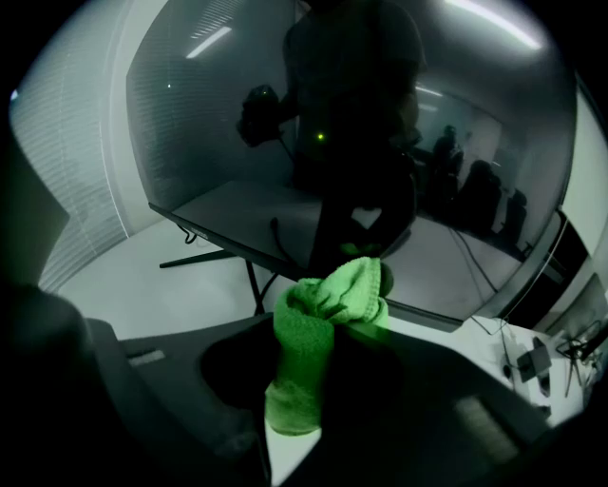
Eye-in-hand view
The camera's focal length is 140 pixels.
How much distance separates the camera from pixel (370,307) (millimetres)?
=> about 87 mm
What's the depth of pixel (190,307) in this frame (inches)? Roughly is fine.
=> about 7 in
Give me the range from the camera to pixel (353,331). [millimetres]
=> about 67 mm
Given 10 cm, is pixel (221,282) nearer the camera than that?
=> no
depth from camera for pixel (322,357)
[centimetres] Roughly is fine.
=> about 7 cm
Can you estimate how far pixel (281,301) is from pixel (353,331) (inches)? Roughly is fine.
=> about 2 in
